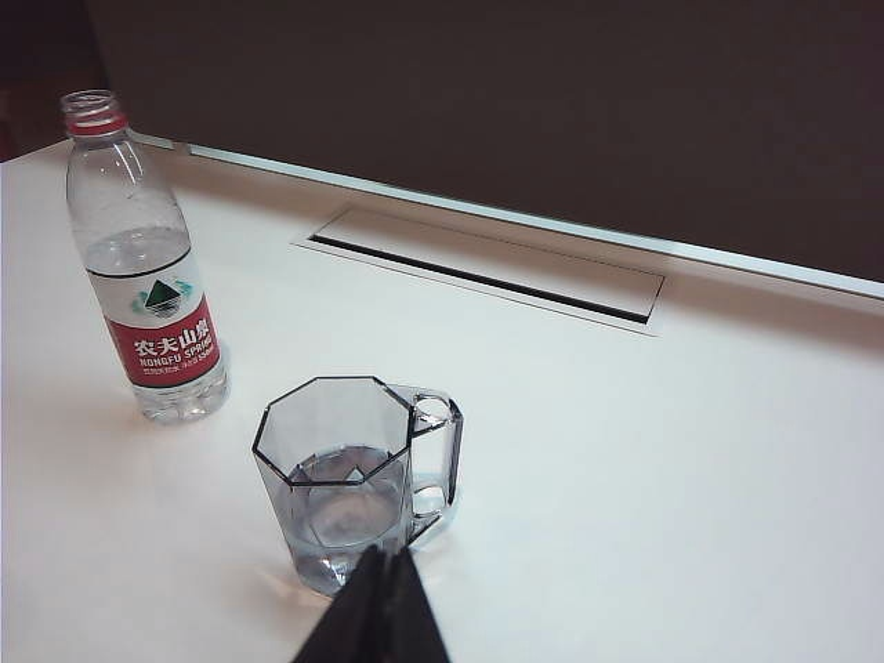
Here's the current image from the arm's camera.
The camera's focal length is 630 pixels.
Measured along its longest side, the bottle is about 226 mm.
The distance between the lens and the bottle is 390 mm.
